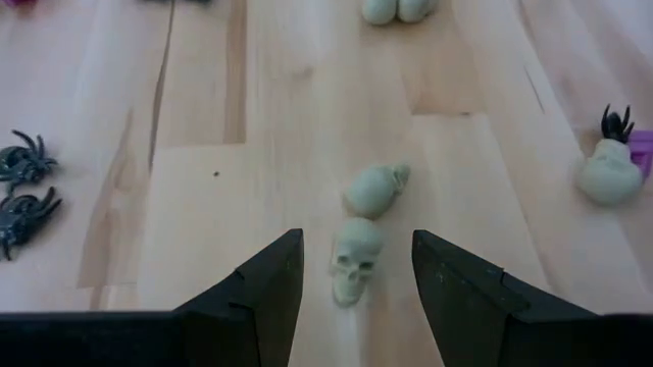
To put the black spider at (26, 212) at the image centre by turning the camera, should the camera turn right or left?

left

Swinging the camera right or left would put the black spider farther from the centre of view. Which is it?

right

